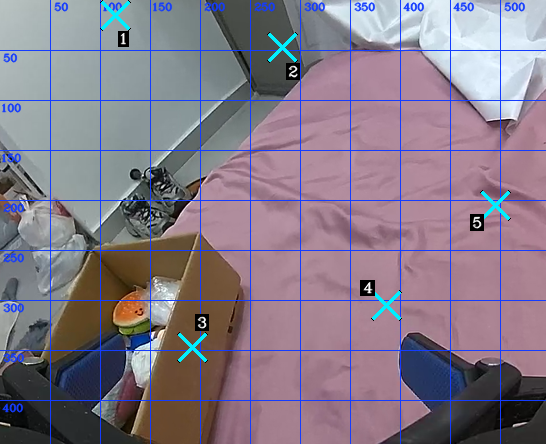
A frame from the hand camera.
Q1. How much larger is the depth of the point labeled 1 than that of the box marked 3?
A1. Approx. 0.945 metres.

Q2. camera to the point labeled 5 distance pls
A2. Approx. 0.369 metres.

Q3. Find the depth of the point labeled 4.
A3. Approx. 0.350 metres.

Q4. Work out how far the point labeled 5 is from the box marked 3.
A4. Approx. 0.303 metres.

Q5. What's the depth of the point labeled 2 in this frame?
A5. Approx. 1.507 metres.

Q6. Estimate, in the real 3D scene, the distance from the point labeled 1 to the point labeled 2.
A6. Approx. 0.620 metres.

